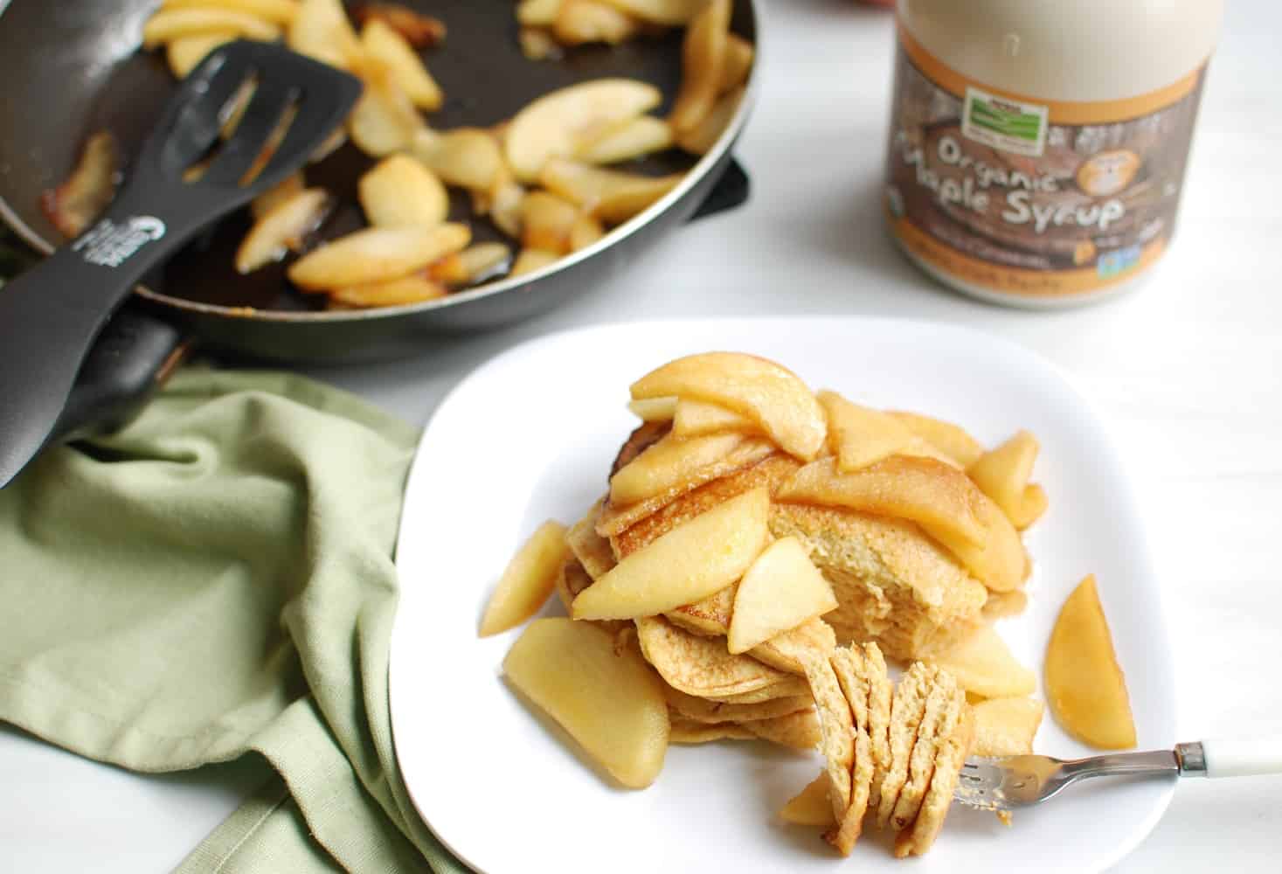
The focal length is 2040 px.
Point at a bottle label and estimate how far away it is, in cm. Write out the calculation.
Location: (1032, 178)
Edge pixels: (889, 163), (1178, 194)
Span in pixels = √((1178 - 889)² + (194 - 163)²) = 291 px
Actual span ≈ 8.3 cm
Depth = focal length · actual span / span in pixels = 2040 · 8.3 / 291 = 58.2 cm
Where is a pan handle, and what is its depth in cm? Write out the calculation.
Location: (121, 373)
Edge pixels: (51, 442), (165, 322)
Span in pixels = √((165 - 51)² + (442 - 322)²) = 166 px
Actual span ≈ 4.6 cm
Depth = focal length · actual span / span in pixels = 2040 · 4.6 / 166 = 56.5 cm
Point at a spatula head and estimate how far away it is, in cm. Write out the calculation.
Location: (247, 117)
Edge pixels: (137, 163), (353, 76)
Span in pixels = √((353 - 137)² + (163 - 76)²) = 233 px
Actual span ≈ 7.2 cm
Depth = focal length · actual span / span in pixels = 2040 · 7.2 / 233 = 63.0 cm
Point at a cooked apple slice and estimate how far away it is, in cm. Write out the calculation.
Location: (897, 494)
Edge pixels: (784, 483), (973, 506)
Span in pixels = √((973 - 784)² + (506 - 483)²) = 190 px
Actual span ≈ 4.8 cm
Depth = focal length · actual span / span in pixels = 2040 · 4.8 / 190 = 51.5 cm
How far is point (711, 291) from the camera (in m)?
0.641
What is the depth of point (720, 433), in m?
0.517
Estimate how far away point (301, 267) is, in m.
0.597
